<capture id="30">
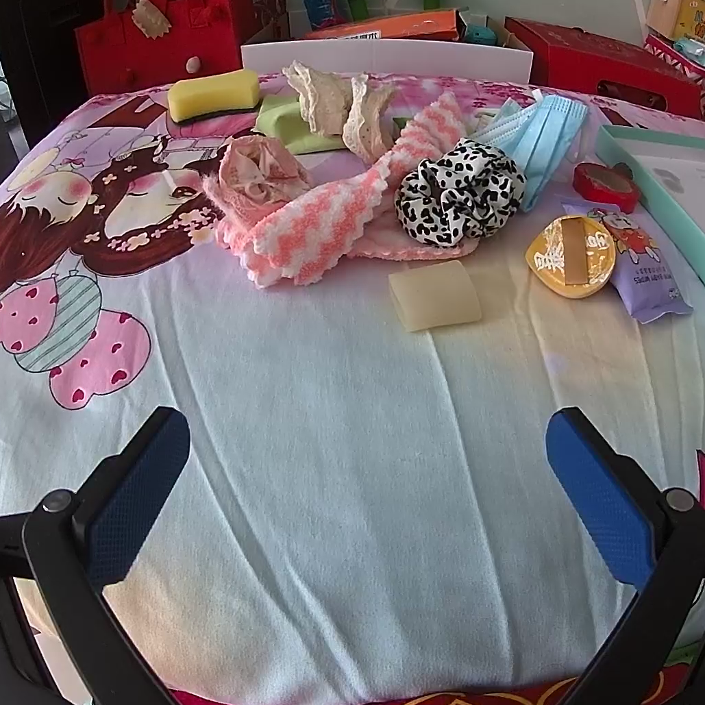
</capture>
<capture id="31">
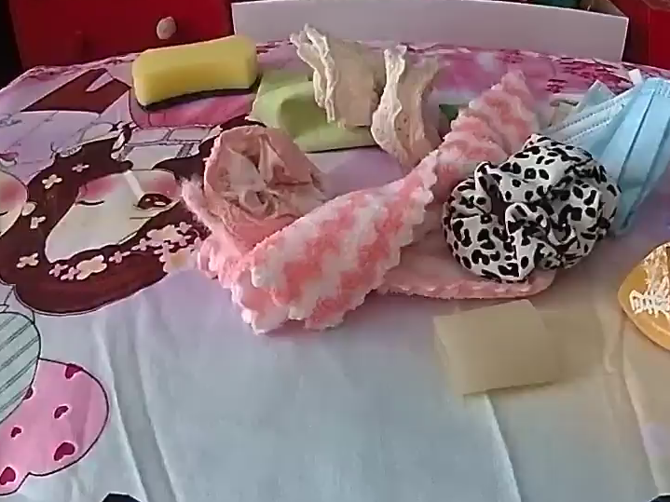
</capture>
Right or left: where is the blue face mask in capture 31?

Right

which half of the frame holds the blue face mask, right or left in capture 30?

Right

